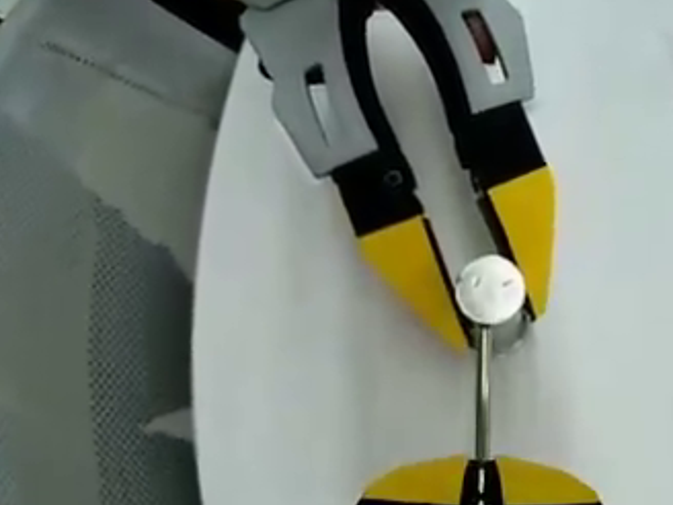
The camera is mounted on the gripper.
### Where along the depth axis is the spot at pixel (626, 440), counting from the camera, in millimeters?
It's roughly 130 millimeters from the lens.

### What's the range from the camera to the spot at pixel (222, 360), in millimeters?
Around 210 millimeters.

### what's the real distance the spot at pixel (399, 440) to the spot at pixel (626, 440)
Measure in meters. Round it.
They're about 0.09 meters apart.

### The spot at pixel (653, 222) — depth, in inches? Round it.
The depth is 6 inches.

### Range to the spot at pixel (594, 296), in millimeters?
It's roughly 154 millimeters from the lens.

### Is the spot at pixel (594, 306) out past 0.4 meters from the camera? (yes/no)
no

